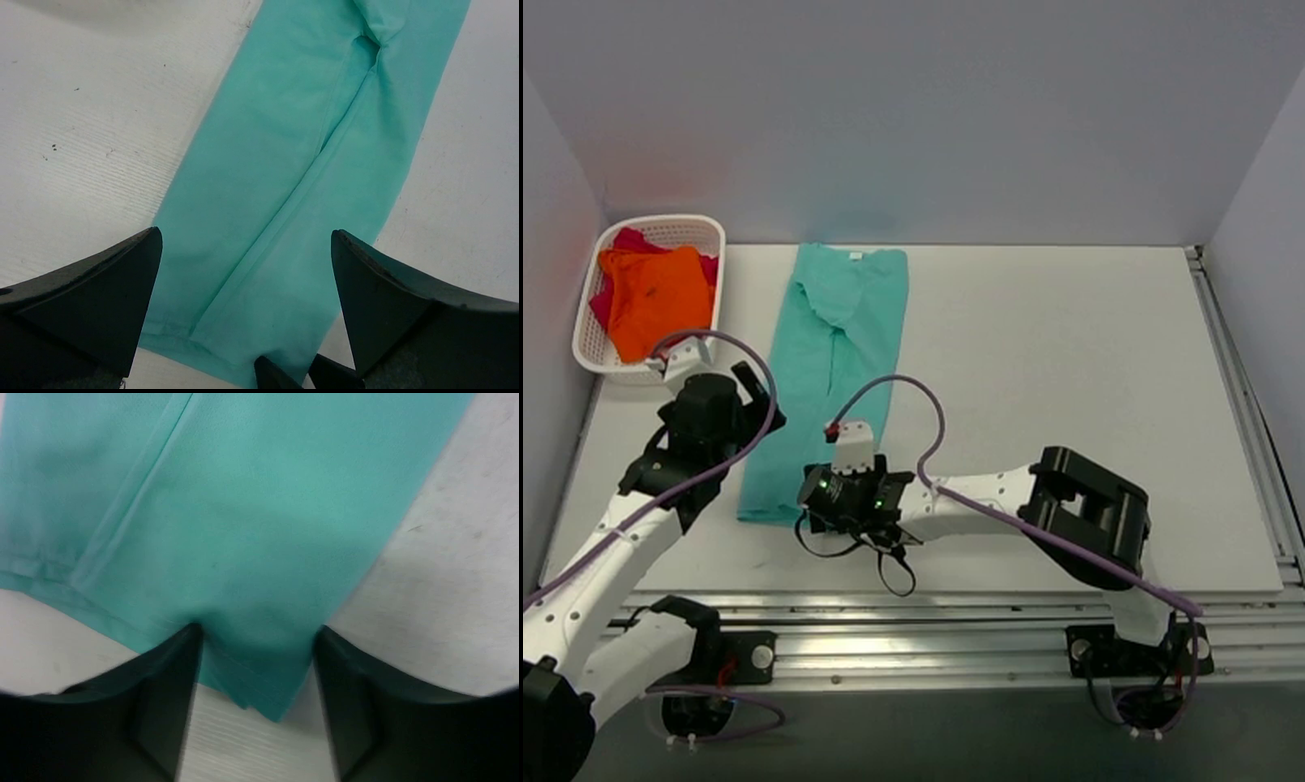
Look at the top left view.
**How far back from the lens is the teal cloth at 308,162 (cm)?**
32.6 cm or so.

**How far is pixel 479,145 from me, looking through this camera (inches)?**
Estimated at 16.5 in.

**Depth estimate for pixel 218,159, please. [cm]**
The depth is 29.3 cm.

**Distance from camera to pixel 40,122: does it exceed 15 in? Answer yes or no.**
No

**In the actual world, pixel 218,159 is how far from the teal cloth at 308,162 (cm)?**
Straight line: 9.3 cm.

